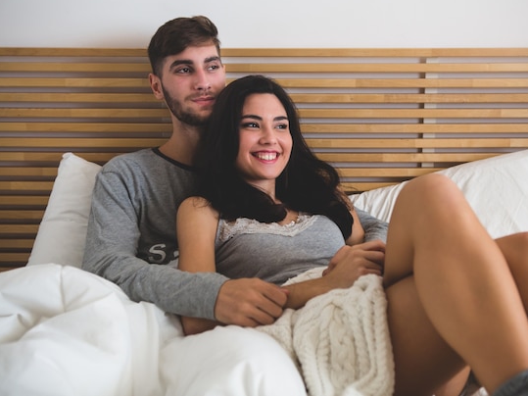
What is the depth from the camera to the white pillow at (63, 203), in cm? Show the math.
Edge pixels: (76, 155), (41, 264)
True span across the line of sight: about 36.1 cm
Span in pixels = sqrt((76 - 41)^2 + (264 - 155)^2) = 114 px
Focal length: about 500 px
Distance from the camera = focal length * true span / span in pixels = 500 * 36.1 / 114 = 158.3 cm
